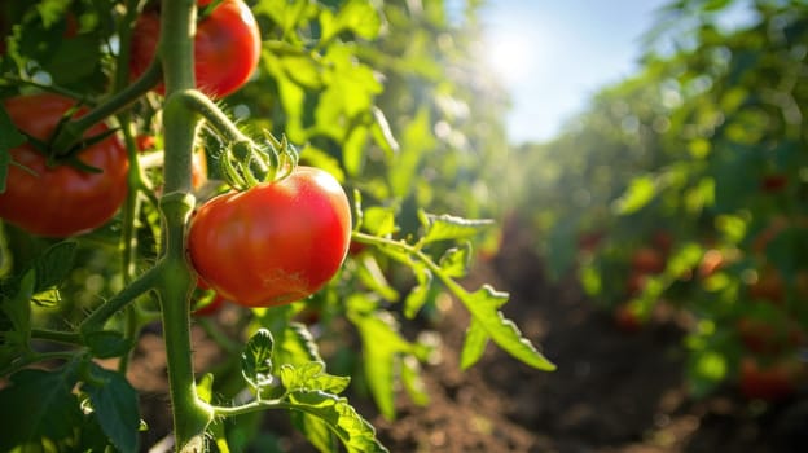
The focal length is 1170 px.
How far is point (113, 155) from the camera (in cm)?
64.2
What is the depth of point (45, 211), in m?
0.614
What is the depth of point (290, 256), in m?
0.529
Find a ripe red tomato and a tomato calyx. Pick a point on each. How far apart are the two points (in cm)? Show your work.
Ripe red tomato: pixel (272, 238), depth ≈ 52.6 cm
Tomato calyx: pixel (258, 162), depth ≈ 54.3 cm
Difference across the image ≈ 3.6 cm
Depth difference = 54.3 - 52.6 = 1.7 cm
Straight-line distance = √(difference across the image² + depth difference²) = √(3.6² + 1.7²) = 4.0 cm
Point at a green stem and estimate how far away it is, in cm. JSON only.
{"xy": [119, 300], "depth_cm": 51.6}
